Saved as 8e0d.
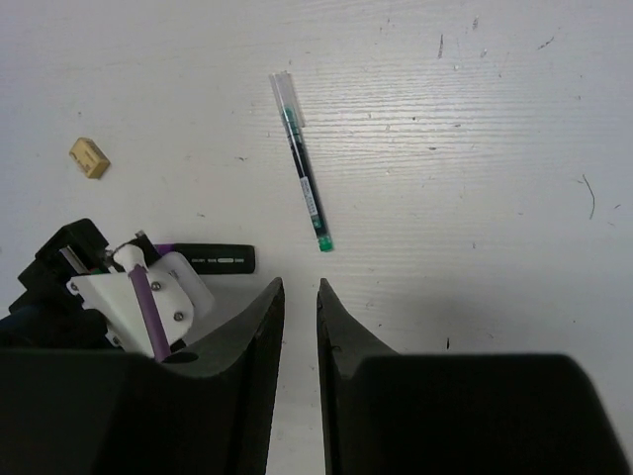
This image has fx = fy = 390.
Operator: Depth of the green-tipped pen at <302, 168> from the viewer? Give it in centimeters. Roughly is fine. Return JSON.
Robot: {"result_cm": 30}
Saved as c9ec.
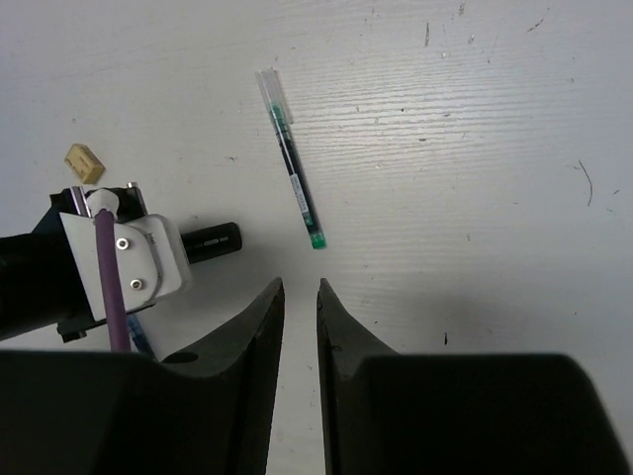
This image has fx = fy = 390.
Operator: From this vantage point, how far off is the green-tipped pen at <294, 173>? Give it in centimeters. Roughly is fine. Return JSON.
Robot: {"result_cm": 29}
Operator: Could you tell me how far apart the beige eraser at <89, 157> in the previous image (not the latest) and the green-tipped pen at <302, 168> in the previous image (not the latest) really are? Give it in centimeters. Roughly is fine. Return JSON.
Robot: {"result_cm": 21}
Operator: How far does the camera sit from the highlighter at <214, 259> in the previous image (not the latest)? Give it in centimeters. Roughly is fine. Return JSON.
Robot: {"result_cm": 32}
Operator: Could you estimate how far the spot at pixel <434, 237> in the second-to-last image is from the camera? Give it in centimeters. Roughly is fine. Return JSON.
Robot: {"result_cm": 28}
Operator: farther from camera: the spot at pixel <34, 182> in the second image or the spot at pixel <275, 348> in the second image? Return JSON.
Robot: {"result": "spot at pixel <34, 182> in the second image"}
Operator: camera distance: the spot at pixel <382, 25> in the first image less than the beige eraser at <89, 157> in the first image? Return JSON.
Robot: {"result": true}
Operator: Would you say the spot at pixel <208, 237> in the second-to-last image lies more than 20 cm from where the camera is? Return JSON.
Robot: {"result": true}
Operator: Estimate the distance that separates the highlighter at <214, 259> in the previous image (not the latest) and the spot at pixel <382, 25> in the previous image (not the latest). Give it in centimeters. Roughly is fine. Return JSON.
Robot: {"result_cm": 22}
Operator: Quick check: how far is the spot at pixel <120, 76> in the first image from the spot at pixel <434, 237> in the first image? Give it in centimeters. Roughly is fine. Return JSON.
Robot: {"result_cm": 31}
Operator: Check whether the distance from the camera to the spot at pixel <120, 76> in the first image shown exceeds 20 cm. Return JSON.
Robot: {"result": true}
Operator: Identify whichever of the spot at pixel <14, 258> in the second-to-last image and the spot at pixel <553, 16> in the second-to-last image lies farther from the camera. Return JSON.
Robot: {"result": "spot at pixel <14, 258> in the second-to-last image"}
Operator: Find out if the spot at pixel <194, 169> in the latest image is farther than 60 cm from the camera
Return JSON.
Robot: {"result": false}
